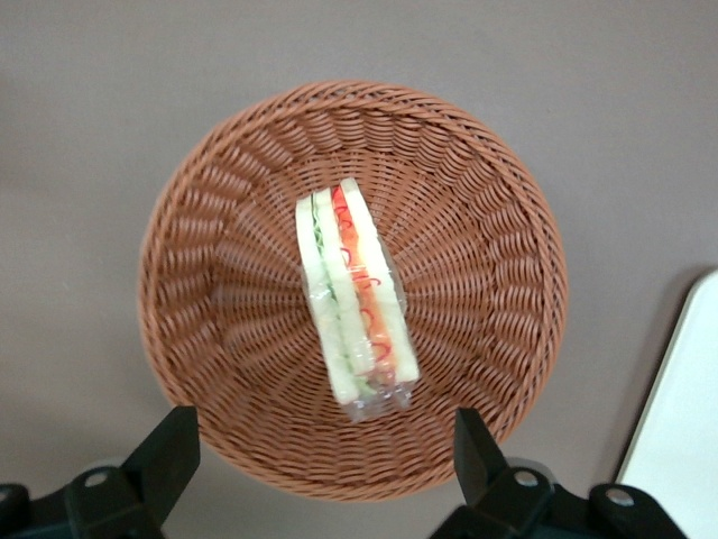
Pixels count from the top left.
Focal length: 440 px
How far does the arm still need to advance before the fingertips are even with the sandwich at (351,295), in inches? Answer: 3.5 inches.
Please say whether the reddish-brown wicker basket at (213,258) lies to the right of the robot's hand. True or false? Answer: False.
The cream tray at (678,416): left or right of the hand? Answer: Right.
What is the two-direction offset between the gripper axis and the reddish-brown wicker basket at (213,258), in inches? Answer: Left 3.9 inches, up 1.4 inches.
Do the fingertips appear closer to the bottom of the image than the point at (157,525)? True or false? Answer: False.
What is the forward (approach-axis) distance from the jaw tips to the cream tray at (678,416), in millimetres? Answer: 187 millimetres.
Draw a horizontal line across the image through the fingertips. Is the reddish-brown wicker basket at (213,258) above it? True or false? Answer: True.
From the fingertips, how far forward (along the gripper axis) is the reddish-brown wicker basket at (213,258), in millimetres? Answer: 177 millimetres.
